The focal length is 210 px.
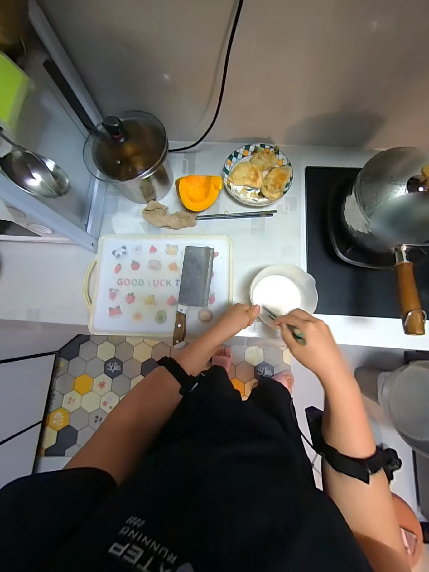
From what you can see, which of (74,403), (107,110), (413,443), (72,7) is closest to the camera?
(72,7)

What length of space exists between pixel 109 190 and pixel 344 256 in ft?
2.257

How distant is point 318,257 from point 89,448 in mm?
621

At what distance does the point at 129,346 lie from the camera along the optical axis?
1261 millimetres

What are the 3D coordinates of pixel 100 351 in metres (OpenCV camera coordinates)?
(-0.686, 0.394, 1.242)

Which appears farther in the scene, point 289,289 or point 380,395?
point 380,395

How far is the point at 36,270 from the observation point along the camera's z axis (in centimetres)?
70.0

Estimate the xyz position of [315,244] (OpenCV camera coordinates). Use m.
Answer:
(0.286, -0.117, 0.583)

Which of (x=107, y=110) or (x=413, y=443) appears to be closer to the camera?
(x=107, y=110)

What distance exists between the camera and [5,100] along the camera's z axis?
12.95 inches

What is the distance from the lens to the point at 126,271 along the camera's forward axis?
58.1cm

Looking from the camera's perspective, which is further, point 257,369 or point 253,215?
point 257,369

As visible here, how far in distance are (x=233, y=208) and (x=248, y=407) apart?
0.664 metres

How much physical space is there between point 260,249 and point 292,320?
295 mm

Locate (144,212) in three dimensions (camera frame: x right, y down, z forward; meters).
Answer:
(-0.203, -0.213, 0.601)

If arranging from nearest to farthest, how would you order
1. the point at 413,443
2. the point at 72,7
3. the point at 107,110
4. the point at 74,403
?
the point at 72,7 < the point at 107,110 < the point at 413,443 < the point at 74,403

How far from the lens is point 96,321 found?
0.553 metres

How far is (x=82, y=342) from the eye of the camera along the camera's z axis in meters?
1.227

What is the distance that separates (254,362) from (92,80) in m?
1.332

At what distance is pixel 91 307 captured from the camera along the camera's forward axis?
1.837 feet

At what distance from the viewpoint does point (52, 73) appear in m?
0.465

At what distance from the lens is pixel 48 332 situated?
99.4cm

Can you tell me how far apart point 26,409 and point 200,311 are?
1.168 metres
